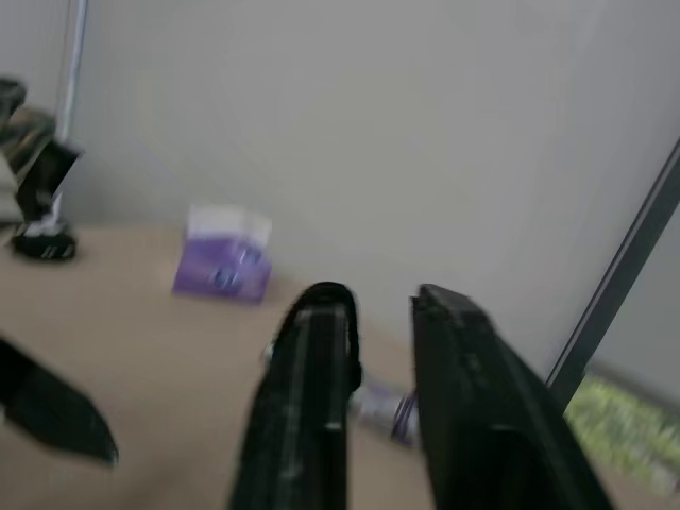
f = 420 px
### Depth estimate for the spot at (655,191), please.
~60.8cm.

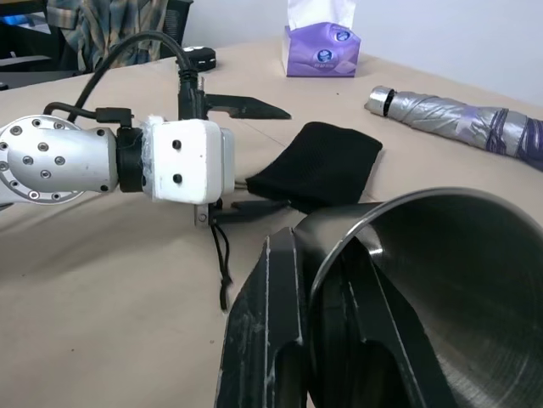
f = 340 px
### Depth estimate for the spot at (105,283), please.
~24.4cm.

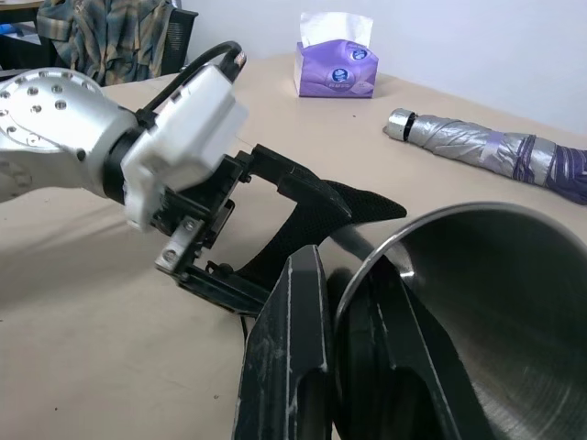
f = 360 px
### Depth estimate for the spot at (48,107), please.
~19.5cm.

